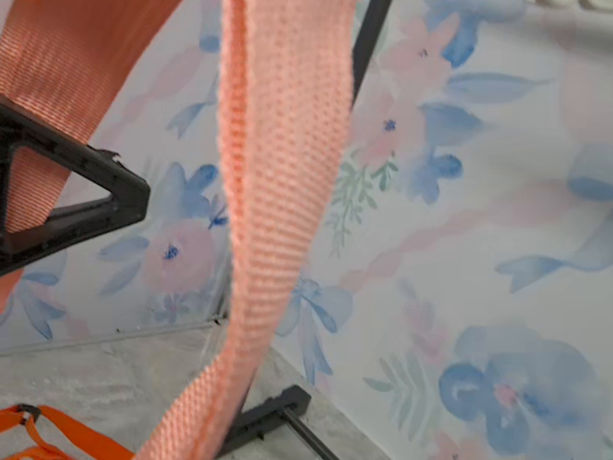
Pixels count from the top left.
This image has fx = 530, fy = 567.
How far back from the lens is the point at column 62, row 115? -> 0.190 metres
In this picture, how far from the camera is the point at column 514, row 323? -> 0.668 metres
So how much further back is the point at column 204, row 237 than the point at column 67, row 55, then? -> 0.630 metres
